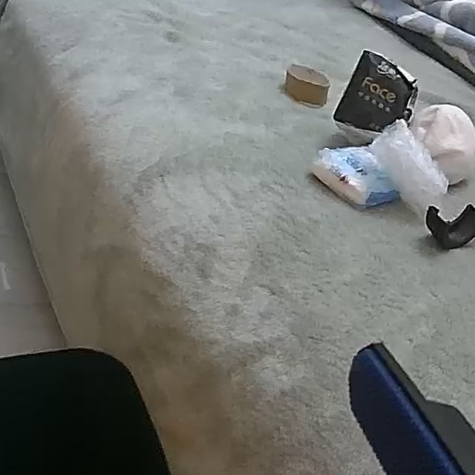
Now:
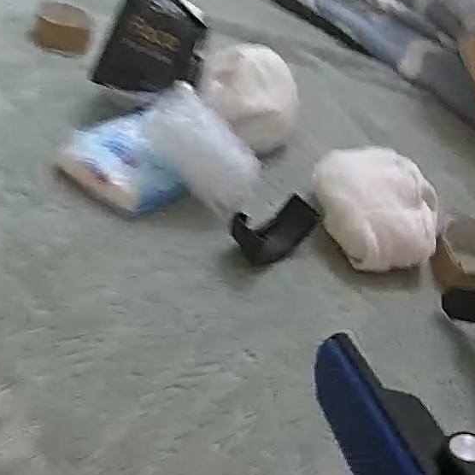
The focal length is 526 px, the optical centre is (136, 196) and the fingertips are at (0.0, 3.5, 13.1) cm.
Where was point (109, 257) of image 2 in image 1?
[348, 229]
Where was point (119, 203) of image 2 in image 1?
[354, 199]
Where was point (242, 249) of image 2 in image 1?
[434, 235]
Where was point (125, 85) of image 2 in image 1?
[357, 125]
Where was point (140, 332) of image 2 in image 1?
[366, 273]
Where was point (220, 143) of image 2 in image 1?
[423, 164]
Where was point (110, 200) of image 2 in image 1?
[348, 196]
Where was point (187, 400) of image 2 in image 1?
[393, 314]
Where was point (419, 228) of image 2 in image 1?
out of view
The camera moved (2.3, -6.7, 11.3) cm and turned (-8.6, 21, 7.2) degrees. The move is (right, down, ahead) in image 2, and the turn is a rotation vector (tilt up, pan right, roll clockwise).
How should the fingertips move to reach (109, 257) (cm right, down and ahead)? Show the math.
Match in image 1: (348, 229)
Lens distortion: large, but it has little effect on this depth
With the camera's turn undone = (348, 229) rotated by (8.6, -21, -7.2) degrees = (143, 136)
Shift in y = 136 - 257 = -121 px
Pixels from centre = 136 - 196 = -60 px
Depth = (focal length * move down - pixels from centre * move ahead) / shift = (526 * (-6.7) - (-60) * 11.3) / (-121) = (-3524.2 - (-678)) / (-121) = -2846.2 / (-121) = 23.5 cm
Right of the camera = (x - centre x) * depth / focal length = (109 - 136) * 23.5 / 526 = -1.2 cm
Down from the camera = (y - centre y) * depth / focal length = (257 - 196) * 23.5 / 526 = 2.7 cm
From the fingertips = (right, down, depth) - fingertips = (-1.2, 2.7, 23.5) - (0.0, 3.5, 13.1) = (-1.2, -0.8, 10.4) cm
Between the fingers? no
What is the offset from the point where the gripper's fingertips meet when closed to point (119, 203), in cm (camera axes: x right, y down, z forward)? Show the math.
Match in image 1: (354, 199)
Lens distortion: large, but it has little effect on this depth
With the camera's turn undone = (354, 199) rotated by (8.6, -21, -7.2) degrees = (145, 108)
Shift in y = 108 - 203 = -95 px
Pixels from centre = 108 - 196 = -88 px
Depth = (focal length * move down - pixels from centre * move ahead) / shift = (526 * (-6.7) - (-88) * 11.3) / (-95) = (-3524.2 - (-994.4)) / (-95) = -2529.8 / (-95) = 26.6 cm
Right of the camera = (x - centre x) * depth / focal length = (119 - 136) * 26.6 / 526 = -0.9 cm
Down from the camera = (y - centre y) * depth / focal length = (203 - 196) * 26.6 / 526 = 0.4 cm
From the fingertips = (right, down, depth) - fingertips = (-0.9, 0.4, 26.6) - (0.0, 3.5, 13.1) = (-0.9, -3.1, 13.5) cm
Between the fingers? no
